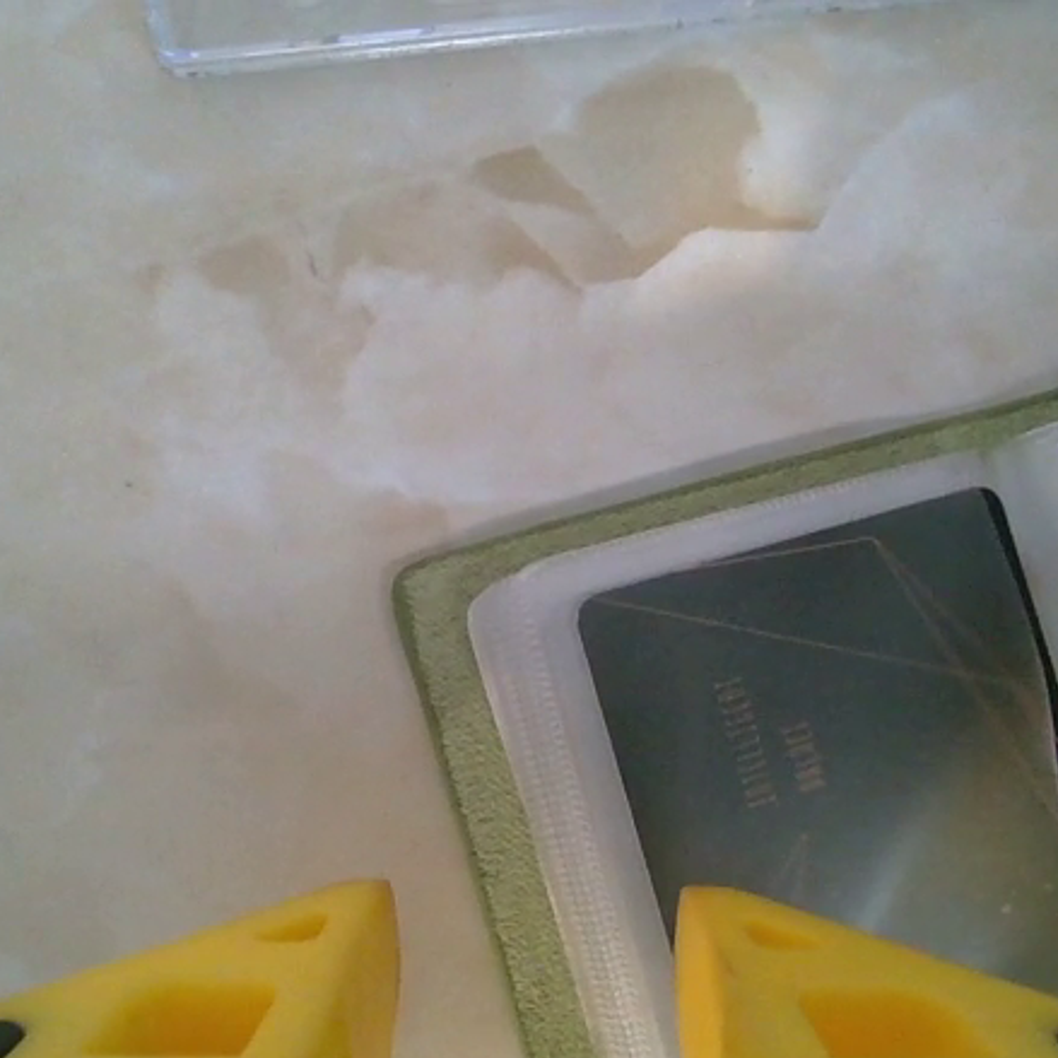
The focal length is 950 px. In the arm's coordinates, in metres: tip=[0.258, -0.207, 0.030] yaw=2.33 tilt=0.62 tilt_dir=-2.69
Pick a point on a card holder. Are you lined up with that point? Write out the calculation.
Card holder: pixel (444, 724)
Where the gripper would land, going straight down: (503, 897)
Error right in the picture ≈ -0.007 m
Error up in the picture ≈ 0.020 m
Picture right, in the arm's axes = (cos(yaw), sin(yaw)) = (cos(2.33), sin(2.33)) = (-0.688, 0.725)
Picture up, in the arm's axes = (-sin(yaw), cos(yaw)) = (-0.725, -0.688)
Move = error right × picture right + error up × picture up = -0.007 × (-0.688, 0.725) + 0.020 × (-0.725, -0.688) = (-0.010, -0.019) m
Goal = tip + move = (0.258, -0.207) + (-0.010, -0.019) = (0.248, -0.226) m
Distance to move = √((-0.010)² + (-0.019)²) = 0.021 m
Lined up (within 0.02 m)? 0.021 ≥ 0.02, so no
